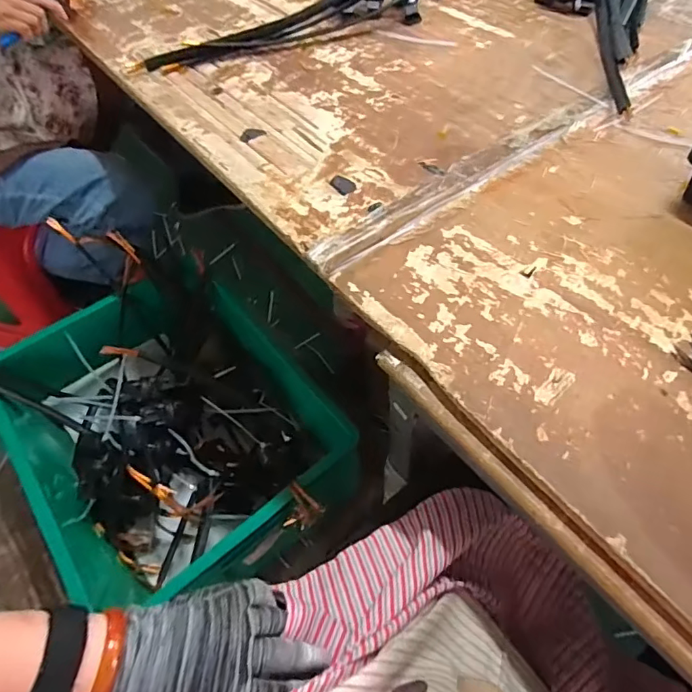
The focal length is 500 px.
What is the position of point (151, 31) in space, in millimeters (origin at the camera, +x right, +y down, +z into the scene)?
(-315, -514, 808)

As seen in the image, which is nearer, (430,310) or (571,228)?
(430,310)

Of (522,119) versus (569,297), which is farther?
(522,119)

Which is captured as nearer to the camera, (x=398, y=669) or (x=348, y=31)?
(x=398, y=669)

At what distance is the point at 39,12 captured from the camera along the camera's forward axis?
2.525 feet

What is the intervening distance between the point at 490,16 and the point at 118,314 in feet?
2.77

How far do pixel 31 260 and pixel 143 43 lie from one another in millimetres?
505

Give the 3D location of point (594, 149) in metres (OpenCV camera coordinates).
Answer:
(0.308, -0.244, 0.582)

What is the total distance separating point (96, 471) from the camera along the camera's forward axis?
862 mm

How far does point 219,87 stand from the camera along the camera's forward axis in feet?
2.29

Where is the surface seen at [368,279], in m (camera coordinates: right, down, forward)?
(0.023, -0.066, 0.486)

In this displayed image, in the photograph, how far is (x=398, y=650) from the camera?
399 millimetres

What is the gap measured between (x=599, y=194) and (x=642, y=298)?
152 mm

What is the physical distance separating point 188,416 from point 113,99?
0.67 metres

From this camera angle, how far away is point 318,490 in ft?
3.00

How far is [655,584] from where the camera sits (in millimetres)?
330

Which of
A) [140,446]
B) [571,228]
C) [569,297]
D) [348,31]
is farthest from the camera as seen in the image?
[140,446]

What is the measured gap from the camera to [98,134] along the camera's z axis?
1.04m

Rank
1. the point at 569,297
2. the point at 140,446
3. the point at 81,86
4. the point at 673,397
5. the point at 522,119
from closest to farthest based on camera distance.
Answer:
the point at 673,397 < the point at 569,297 < the point at 522,119 < the point at 140,446 < the point at 81,86

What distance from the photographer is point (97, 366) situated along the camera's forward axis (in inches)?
39.25

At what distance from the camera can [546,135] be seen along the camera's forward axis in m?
0.60

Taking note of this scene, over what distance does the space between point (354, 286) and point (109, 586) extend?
0.67 meters

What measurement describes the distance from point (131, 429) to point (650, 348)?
2.560ft
